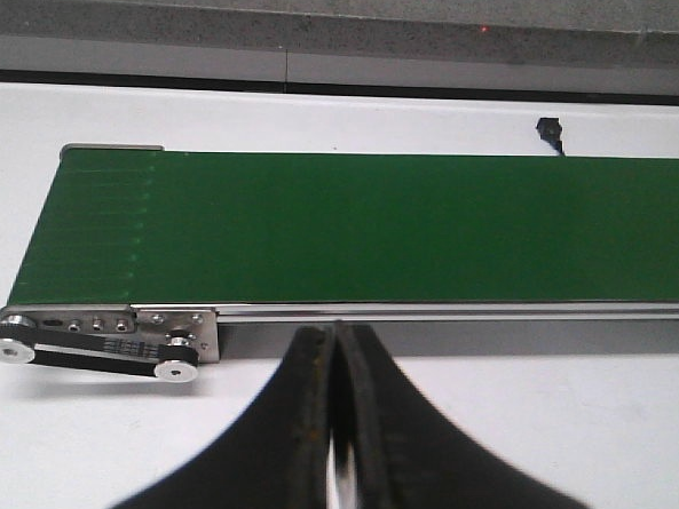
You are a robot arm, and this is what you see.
Prompt: What depth would a depth sensor at the camera report for the surface at (x=358, y=191), in centimetres?
Response: about 43.4 centimetres

Prompt: What depth would a depth sensor at the camera report for the surface at (x=118, y=111), in centimetres?
Response: about 57.8 centimetres

Prompt: What depth would a depth sensor at the camera report for the surface at (x=50, y=265), in centimetres?
Response: about 36.6 centimetres

Prompt: What depth would a depth sensor at the camera report for the surface at (x=424, y=251), in centimetres?
Response: about 40.1 centimetres

